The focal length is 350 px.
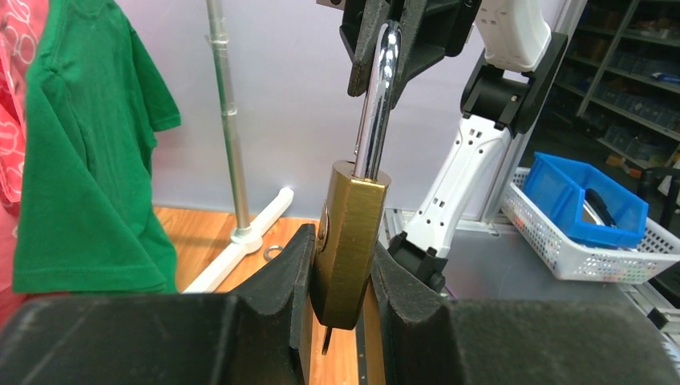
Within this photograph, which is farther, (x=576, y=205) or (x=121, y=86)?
(x=576, y=205)

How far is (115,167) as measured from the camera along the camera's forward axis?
42.5cm

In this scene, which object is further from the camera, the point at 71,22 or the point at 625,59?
the point at 625,59

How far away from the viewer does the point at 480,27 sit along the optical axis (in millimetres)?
375

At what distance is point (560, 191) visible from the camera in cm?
72.4

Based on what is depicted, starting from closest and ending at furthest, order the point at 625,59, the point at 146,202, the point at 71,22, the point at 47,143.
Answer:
the point at 47,143 < the point at 71,22 < the point at 146,202 < the point at 625,59

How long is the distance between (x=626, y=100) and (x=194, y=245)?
4.758m

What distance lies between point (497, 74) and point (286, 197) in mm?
485

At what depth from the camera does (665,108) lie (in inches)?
133.47

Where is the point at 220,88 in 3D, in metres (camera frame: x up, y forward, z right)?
(0.158, 0.506, -0.185)

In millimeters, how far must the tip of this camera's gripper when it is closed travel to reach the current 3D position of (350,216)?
53

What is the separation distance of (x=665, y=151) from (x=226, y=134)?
432.7 centimetres

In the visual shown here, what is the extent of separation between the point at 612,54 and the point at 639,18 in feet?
1.256

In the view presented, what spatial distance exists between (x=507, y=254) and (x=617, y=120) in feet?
14.098

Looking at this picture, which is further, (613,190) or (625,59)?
(625,59)

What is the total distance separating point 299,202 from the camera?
2.678 ft

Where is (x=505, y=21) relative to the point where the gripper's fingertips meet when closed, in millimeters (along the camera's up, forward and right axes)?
(195, 197, 162)

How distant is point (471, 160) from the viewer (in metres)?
0.456

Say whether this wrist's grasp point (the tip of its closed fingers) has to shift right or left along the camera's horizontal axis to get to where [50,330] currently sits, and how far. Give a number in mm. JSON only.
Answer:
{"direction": "left", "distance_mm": 28}

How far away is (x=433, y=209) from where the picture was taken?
47.1 centimetres

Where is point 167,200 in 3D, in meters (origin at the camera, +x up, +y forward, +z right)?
(-0.009, 0.801, -0.414)

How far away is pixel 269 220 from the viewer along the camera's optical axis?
70.1 cm

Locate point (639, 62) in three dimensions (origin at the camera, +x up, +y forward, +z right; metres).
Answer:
(1.433, 3.685, 3.159)

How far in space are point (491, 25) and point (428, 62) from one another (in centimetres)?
26.6

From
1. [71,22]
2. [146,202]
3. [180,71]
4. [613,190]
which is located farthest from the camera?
[613,190]

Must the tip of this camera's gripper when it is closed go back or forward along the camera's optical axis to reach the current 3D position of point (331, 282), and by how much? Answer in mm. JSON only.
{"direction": "back", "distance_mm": 48}

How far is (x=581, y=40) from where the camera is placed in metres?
4.374
